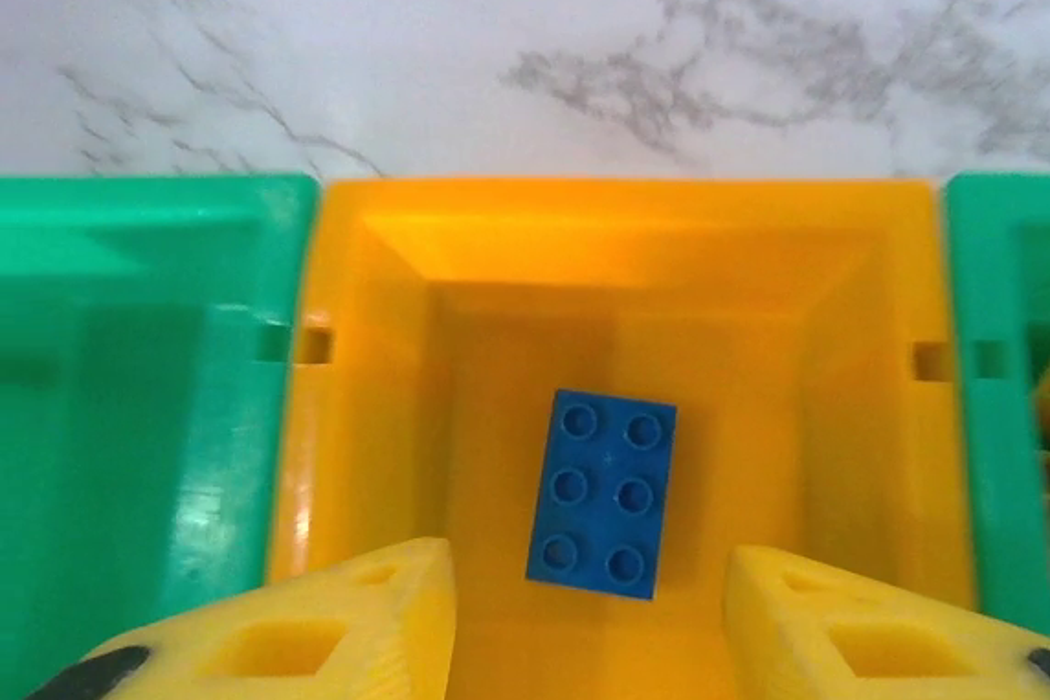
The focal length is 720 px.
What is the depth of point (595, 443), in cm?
17.9
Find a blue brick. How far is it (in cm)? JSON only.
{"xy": [610, 443], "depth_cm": 17.9}
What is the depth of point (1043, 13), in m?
0.218
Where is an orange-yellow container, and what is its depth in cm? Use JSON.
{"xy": [777, 309], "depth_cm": 19.6}
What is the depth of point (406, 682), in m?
0.073
